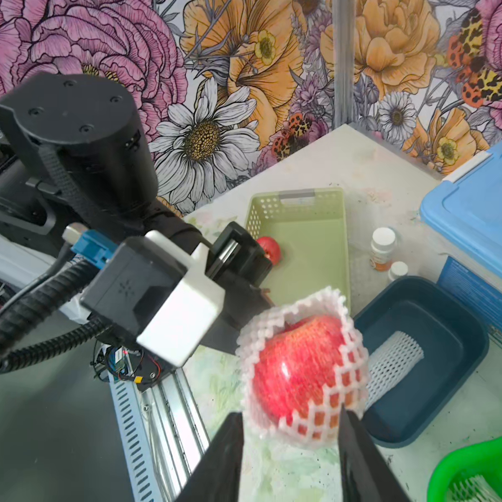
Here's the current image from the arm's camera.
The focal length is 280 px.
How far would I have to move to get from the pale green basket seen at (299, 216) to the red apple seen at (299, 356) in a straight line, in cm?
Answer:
Roughly 55.4 centimetres.
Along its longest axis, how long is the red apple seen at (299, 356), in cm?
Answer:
Roughly 5.0 centimetres.
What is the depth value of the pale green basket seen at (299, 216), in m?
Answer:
Roughly 0.670 metres.
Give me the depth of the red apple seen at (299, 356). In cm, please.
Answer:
Roughly 13.5 centimetres.
